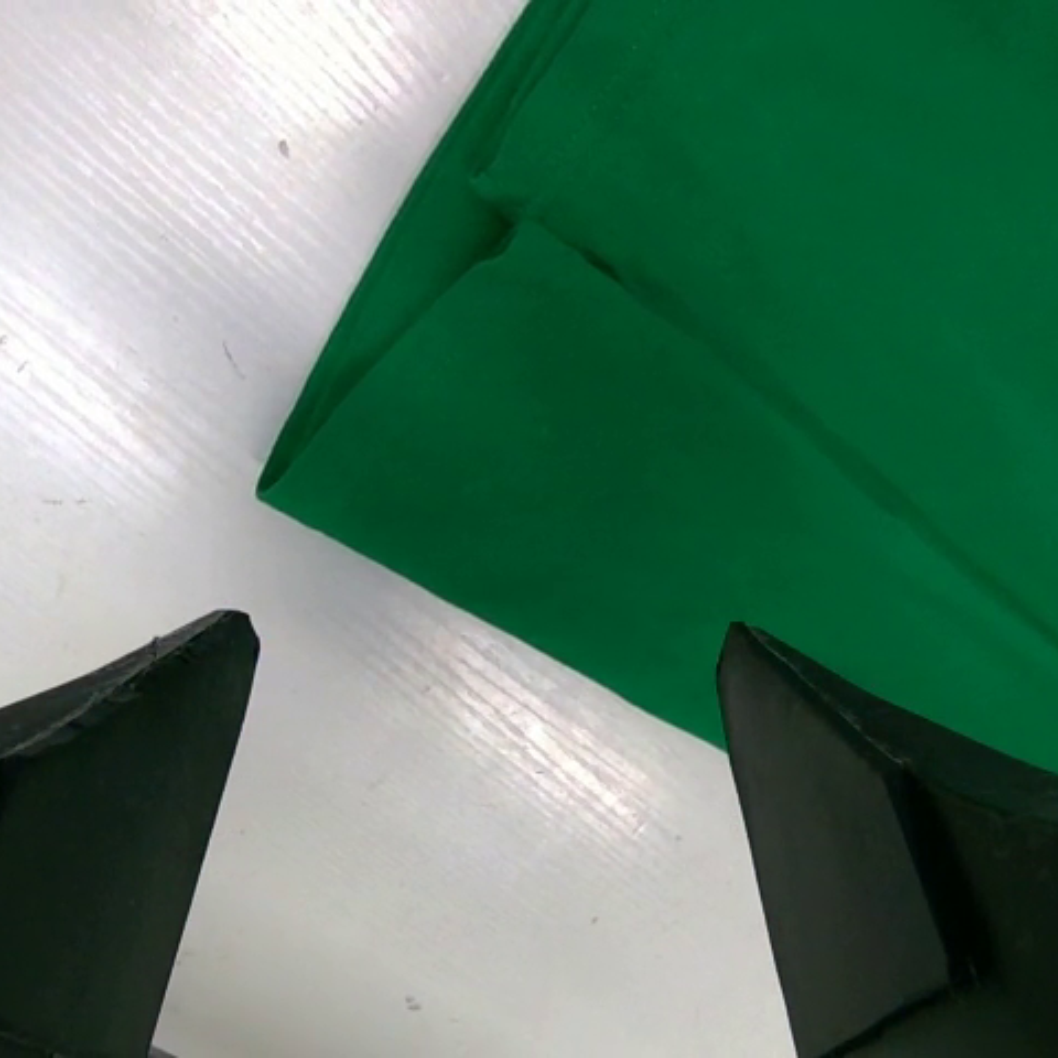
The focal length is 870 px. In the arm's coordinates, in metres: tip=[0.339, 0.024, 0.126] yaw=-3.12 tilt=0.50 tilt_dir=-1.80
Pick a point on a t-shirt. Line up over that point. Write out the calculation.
T-shirt: at (783, 333)
Where the gripper would land: (447, 448)
Offset right in the image ≈ 0.096 m
Offset up in the image ≈ 0.032 m
Image right, in the arm's axes = (cos(yaw), sin(yaw)) = (cos(-3.12), sin(-3.12)) = (-1.000, -0.022)
Image up, in the arm's axes = (-sin(yaw), cos(yaw)) = (0.022, -1.000)
Move = offset right × image right + offset up × image up = 0.096 × (-1.000, -0.022) + 0.032 × (0.022, -1.000) = (-0.095, -0.034) m
Goal = tip + move = (0.339, 0.024) + (-0.095, -0.034) = (0.244, -0.010) m
Length of the move = √((-0.095)² + (-0.034)²) = 0.101 m
Lined up to begin with (within 0.02 m)? 0.101 ≥ 0.02, so no
